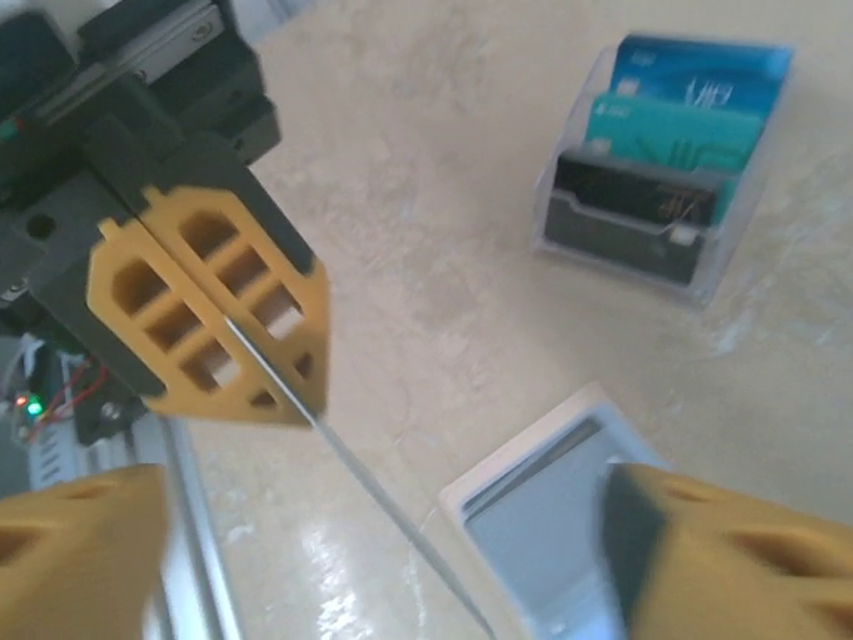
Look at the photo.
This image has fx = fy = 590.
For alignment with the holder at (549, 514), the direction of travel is right.
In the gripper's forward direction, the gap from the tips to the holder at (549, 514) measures 13.7 centimeters.
